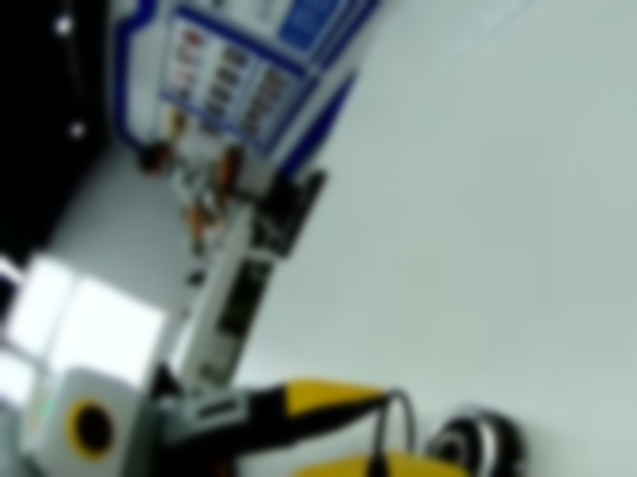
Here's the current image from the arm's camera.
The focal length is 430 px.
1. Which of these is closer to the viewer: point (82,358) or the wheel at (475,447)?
the wheel at (475,447)
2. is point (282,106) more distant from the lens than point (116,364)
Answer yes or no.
no
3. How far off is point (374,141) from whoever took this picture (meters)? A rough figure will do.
0.5 metres
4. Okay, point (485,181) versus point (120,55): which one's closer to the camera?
point (485,181)
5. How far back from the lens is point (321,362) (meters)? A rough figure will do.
0.3 metres
